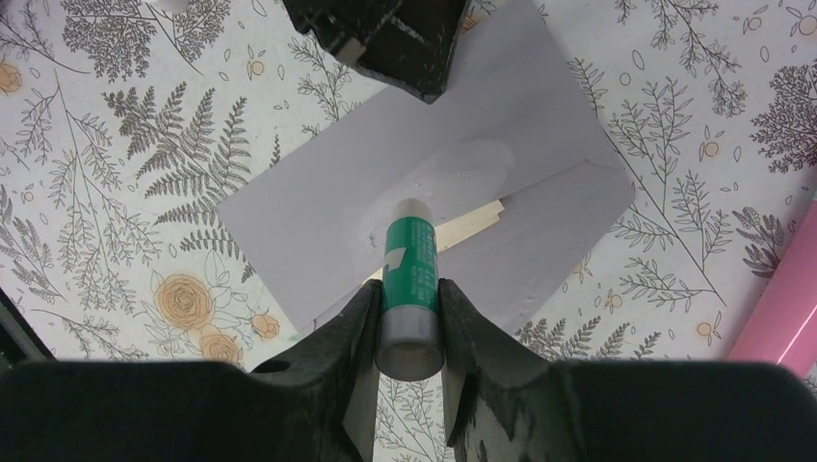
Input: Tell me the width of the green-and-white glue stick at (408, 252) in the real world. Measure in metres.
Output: 0.017
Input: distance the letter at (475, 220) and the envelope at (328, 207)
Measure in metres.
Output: 0.089
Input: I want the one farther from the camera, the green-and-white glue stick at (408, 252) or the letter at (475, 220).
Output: letter
